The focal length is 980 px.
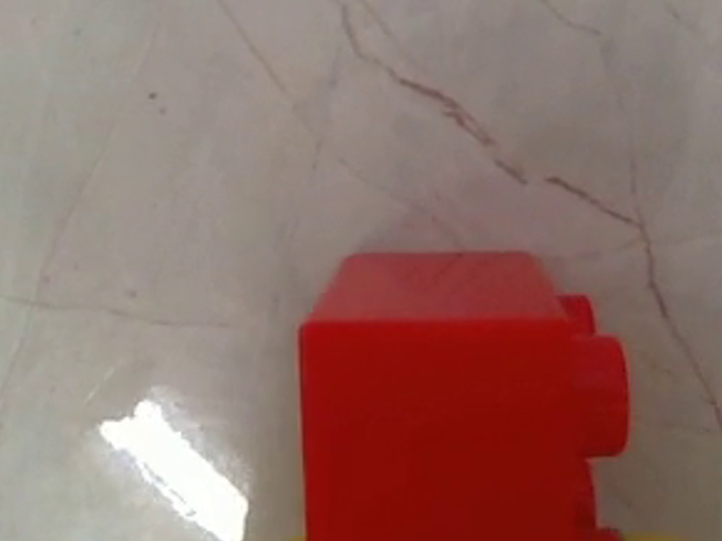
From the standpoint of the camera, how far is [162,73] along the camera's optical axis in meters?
0.099

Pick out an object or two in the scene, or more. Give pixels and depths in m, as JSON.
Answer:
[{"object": "red brick", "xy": [442, 462], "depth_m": 0.068}]

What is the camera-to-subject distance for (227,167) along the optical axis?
0.328 feet

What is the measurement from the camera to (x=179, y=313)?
0.340 feet

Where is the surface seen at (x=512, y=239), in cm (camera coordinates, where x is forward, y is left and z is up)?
(9.6, -1.5, 0.3)

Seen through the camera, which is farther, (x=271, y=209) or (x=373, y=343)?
(x=271, y=209)

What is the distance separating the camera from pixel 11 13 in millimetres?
101

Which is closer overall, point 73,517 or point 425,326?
point 425,326

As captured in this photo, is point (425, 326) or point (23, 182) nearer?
point (425, 326)

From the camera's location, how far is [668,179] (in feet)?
0.304

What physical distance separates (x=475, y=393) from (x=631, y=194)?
3.6 centimetres

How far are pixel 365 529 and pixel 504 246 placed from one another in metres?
0.037

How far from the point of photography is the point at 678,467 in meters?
0.098

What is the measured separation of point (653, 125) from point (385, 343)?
0.041 meters

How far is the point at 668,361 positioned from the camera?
0.314 feet

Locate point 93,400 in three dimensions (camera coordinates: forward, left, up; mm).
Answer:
(107, 28, -14)

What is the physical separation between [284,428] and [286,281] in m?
0.016

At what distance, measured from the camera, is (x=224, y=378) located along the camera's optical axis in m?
0.104
